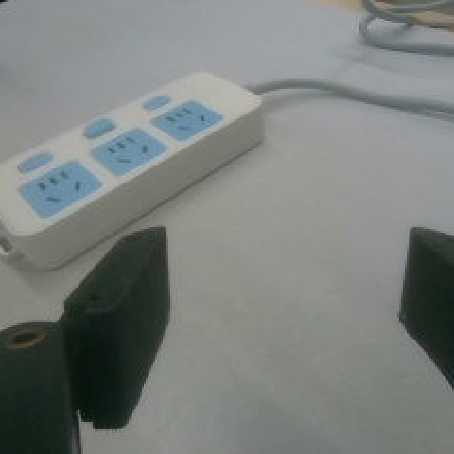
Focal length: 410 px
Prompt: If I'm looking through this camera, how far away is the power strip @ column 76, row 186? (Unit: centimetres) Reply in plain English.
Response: From the lens, the power strip @ column 76, row 186 is about 21.4 cm away.

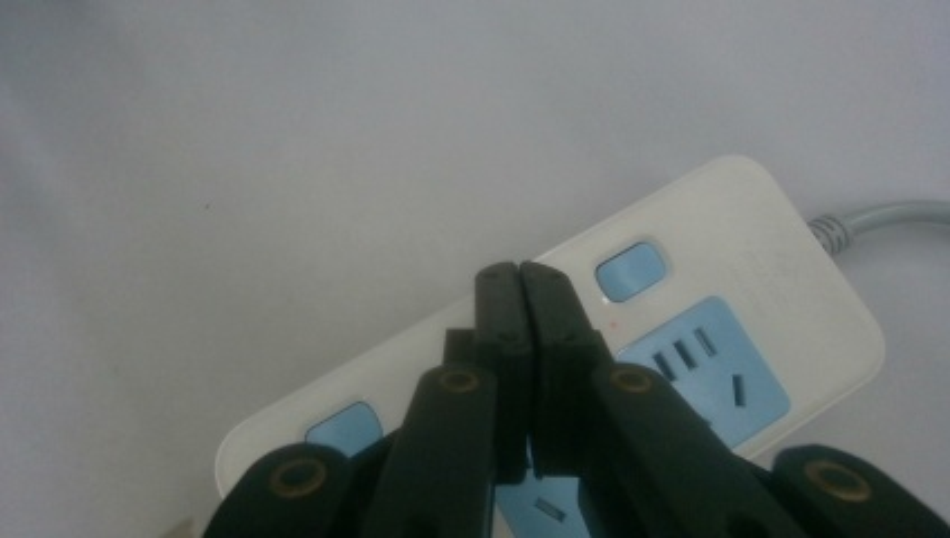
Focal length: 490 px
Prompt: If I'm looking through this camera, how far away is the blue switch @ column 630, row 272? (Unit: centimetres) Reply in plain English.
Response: From the lens, the blue switch @ column 630, row 272 is about 12.8 cm away.

